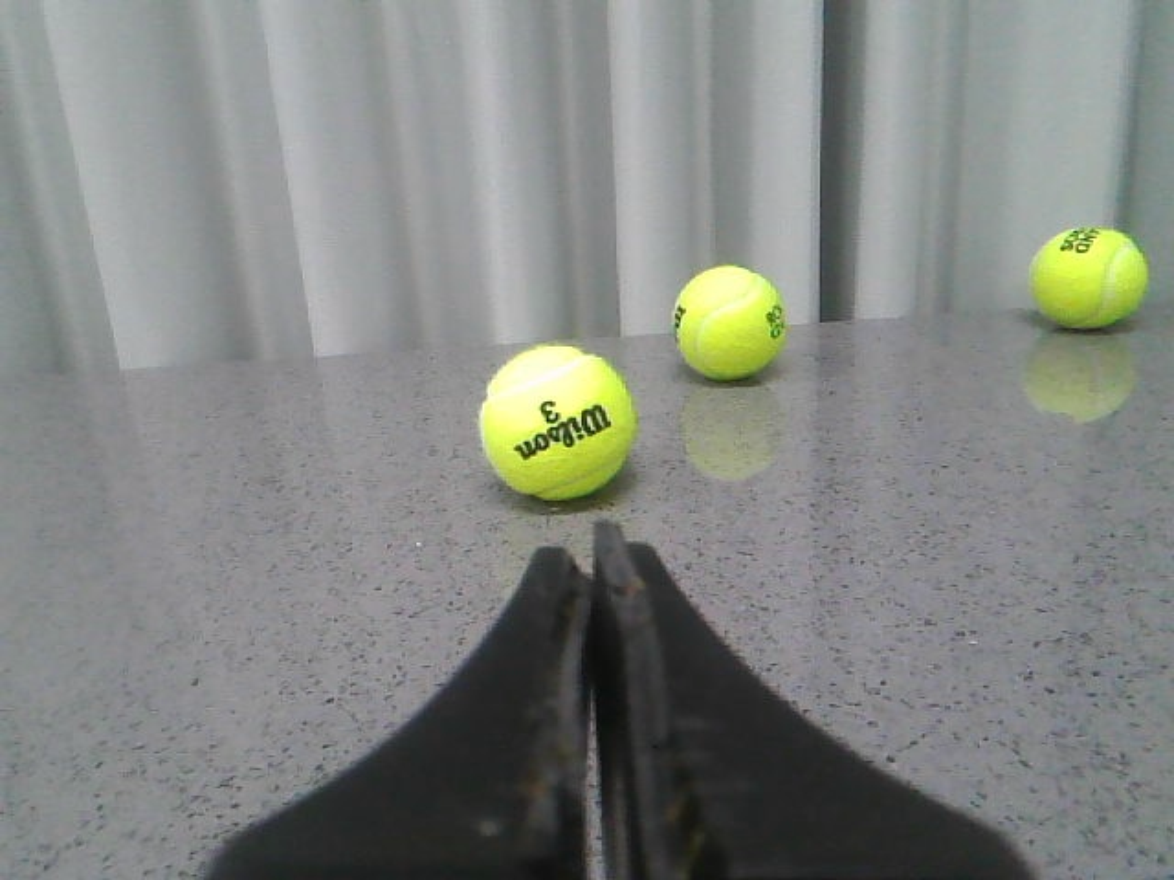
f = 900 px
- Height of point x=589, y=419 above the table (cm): 4
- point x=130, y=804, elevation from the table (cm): 0
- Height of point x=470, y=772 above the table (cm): 12
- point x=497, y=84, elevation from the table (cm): 18
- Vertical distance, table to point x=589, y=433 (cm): 4
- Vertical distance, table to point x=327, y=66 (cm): 20
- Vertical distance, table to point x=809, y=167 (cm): 11
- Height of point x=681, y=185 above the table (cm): 10
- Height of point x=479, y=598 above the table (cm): 0
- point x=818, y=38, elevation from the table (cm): 19
